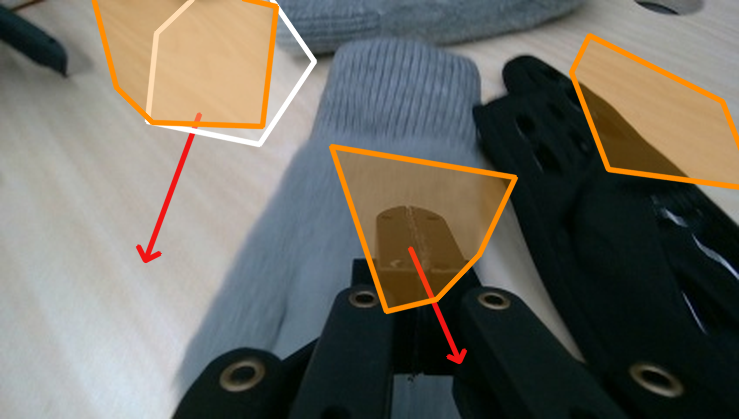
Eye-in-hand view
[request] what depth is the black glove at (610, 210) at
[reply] I'd say 16.1 cm.
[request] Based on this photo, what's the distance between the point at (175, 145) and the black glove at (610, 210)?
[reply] Approximately 21.8 cm.
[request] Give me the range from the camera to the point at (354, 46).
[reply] I'd say 21.1 cm.
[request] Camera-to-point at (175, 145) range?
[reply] Estimated at 20.7 cm.
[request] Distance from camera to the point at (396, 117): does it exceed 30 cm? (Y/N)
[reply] N.
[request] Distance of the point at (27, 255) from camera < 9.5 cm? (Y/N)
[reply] N.
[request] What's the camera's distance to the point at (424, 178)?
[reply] It's 17.7 cm away.
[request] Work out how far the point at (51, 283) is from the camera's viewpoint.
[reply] It's about 16.8 cm away.
